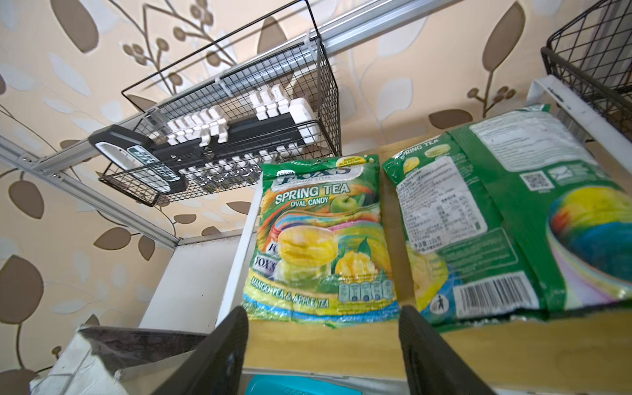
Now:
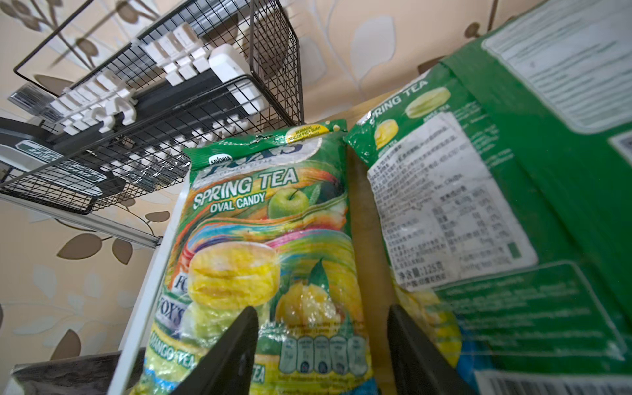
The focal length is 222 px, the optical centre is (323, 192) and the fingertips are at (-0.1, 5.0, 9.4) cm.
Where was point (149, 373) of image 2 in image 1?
[252, 301]
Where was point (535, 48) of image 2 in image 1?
[494, 133]
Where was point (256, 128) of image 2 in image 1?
[310, 153]
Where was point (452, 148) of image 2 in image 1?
[449, 174]
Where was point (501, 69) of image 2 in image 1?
[477, 140]
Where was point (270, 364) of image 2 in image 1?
[332, 298]
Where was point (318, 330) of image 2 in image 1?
[362, 278]
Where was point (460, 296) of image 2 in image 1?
[449, 251]
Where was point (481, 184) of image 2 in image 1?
[463, 193]
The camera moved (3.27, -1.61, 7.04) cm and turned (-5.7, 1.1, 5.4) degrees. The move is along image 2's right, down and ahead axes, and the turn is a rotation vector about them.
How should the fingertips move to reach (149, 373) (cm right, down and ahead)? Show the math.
Same point in image 1: (252, 301)
Lens distortion: small
With the camera's turn undone = (252, 301) rotated by (5.7, -1.1, -5.4) degrees = (260, 281)
Parallax in x = 260 - 149 = 111 px
Pixels from centre = 260 - 323 = -63 px
Depth = (focal length * move right - pixels from centre * move ahead) / parallax = (222 * 3.27 - (-63) * 7.04) / 111 = (725.94 - (-443.52)) / 111 = 1169.46 / 111 = 10.5 cm
Right of the camera ~ -8.3 cm
Down from the camera ~ 8.1 cm
From the fingertips = (right, down, depth) - fingertips = (-8.3, 8.1, 10.5) - (-0.1, 5.0, 9.4) = (-8.2, 3.1, 1.1) cm
If I closed now, would that point be between the fingertips? no
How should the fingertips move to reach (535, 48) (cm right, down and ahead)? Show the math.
Same point in image 1: (494, 133)
Lens distortion: small
With the camera's turn undone = (494, 133) rotated by (5.7, -1.1, -5.4) degrees = (486, 93)
Parallax in x = 486 - 535 = -49 px
Pixels from centre = 486 - 323 = 163 px
Depth = (focal length * move right - pixels from centre * move ahead) / parallax = (222 * 3.27 - 163 * 7.04) / (-49) = (725.94 - 1147.52) / (-49) = -421.58 / (-49) = 8.6 cm
Right of the camera ~ 8.3 cm
Down from the camera ~ -5.3 cm
From the fingertips = (right, down, depth) - fingertips = (8.3, -5.3, 8.6) - (-0.1, 5.0, 9.4) = (8.4, -10.3, -0.8) cm
If I closed now, would that point be between the fingertips? no
